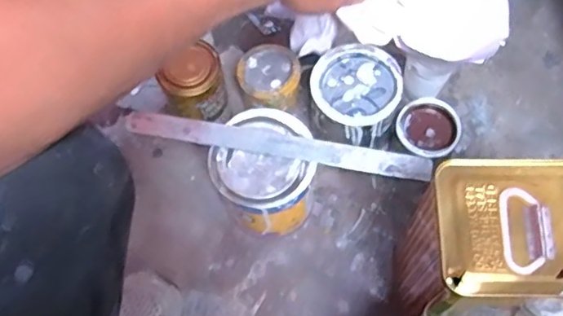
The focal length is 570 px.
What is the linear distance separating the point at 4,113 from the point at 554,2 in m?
0.761

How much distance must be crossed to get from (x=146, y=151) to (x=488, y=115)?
0.441 metres

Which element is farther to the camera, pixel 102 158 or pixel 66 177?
pixel 102 158

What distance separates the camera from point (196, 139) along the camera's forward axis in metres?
0.574

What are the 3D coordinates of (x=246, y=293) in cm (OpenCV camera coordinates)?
(-4.0, 15.6, 65.4)

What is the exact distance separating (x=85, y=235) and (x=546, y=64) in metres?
0.670

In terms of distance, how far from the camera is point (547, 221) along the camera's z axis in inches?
16.58

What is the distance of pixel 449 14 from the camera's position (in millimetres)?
601

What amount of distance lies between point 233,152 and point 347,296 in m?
0.222

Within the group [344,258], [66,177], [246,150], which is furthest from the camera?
[344,258]

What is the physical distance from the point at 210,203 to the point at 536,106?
439 millimetres

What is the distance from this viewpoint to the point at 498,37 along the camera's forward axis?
59.8cm

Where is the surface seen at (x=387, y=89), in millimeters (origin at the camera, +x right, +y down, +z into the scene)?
(116, -74, 620)

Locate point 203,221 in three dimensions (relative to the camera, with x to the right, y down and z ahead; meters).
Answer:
(-0.095, 0.077, 0.691)

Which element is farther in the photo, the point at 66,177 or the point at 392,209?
the point at 392,209

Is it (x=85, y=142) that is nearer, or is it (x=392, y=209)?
(x=85, y=142)

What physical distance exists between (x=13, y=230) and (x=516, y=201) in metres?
0.342

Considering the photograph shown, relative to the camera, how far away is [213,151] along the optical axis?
569 mm

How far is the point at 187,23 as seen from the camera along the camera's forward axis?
13.11 inches

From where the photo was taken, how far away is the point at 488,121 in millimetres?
729

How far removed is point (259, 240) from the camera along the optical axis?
0.679 meters

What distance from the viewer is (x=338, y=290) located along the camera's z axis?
65.4 centimetres

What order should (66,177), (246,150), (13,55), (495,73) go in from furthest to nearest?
(495,73), (246,150), (66,177), (13,55)
